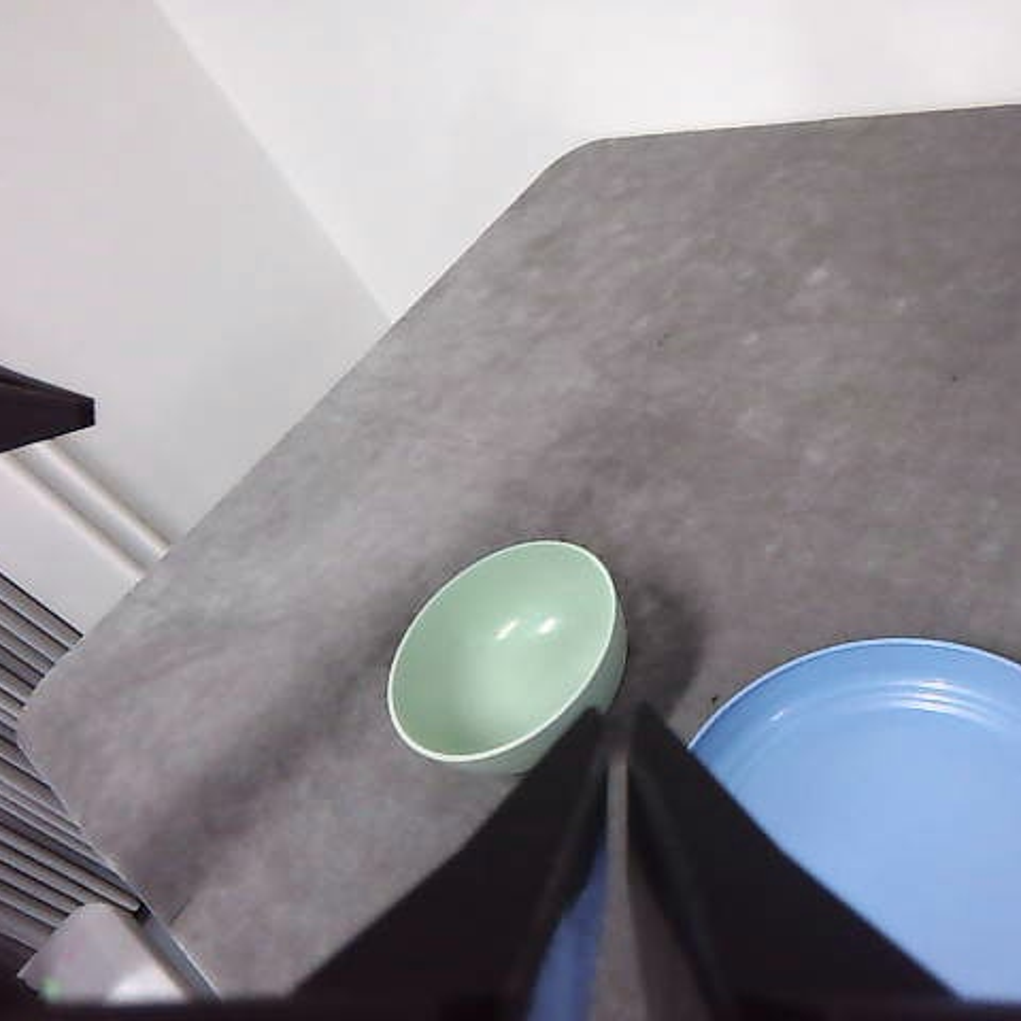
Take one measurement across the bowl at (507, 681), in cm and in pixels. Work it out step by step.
Physical span: about 13.6 cm
Edge pixels: (405, 741), (611, 577)
Span in pixels = sqrt((611 - 405)^2 + (741 - 577)^2) = 263 px
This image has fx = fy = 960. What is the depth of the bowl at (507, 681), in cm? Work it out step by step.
Distance = focal length * physical span / span in pixels = 960 * 13.6 / 263 = 49.6 cm
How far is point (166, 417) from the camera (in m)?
1.45
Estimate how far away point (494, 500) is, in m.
0.68
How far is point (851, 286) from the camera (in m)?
0.66
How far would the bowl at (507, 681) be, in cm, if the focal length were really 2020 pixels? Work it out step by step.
Distance = focal length * physical span / span in pixels = 2020 * 13.6 / 263 = 104.5 cm
